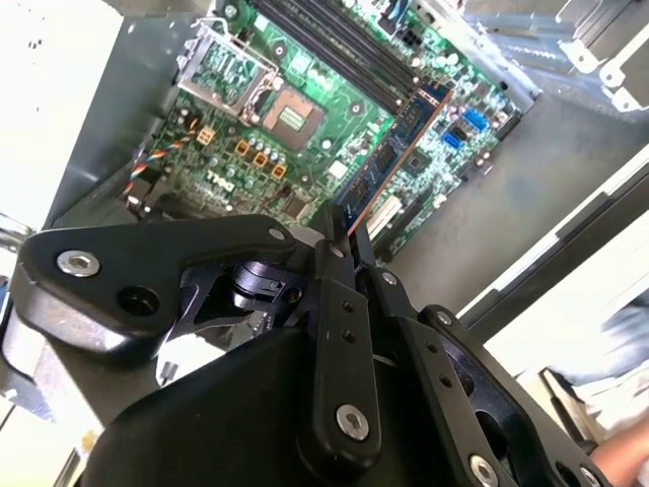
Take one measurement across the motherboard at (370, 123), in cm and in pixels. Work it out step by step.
Actual size ≈ 26.0 cm
Opposite edges: (180, 76), (491, 153)
Apparent size = sqrt((491 - 180)^2 + (153 - 76)^2) = 320 px
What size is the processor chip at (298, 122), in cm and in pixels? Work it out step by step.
Actual size ≈ 4.1 cm
Opposite edges: (272, 106), (314, 133)
Apparent size = sqrt((314 - 272)^2 + (133 - 106)^2) = 50 px
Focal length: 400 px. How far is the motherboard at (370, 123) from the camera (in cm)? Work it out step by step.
Distance from the camera = focal length * actual size / apparent size = 400 * 26.0 / 320 = 32.5 cm
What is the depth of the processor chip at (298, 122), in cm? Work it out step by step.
Distance from the camera = focal length * actual size / apparent size = 400 * 4.1 / 50 = 32.8 cm
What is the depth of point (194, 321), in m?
0.09
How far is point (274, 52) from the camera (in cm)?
31.1
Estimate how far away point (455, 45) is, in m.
0.32
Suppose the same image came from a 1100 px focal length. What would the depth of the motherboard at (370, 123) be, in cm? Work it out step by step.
Distance from the camera = focal length * actual size / apparent size = 1100 * 26.0 / 320 = 89.4 cm
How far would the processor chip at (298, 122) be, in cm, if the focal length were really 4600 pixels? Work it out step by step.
Distance from the camera = focal length * actual size / apparent size = 4600 * 4.1 / 50 = 377.2 cm
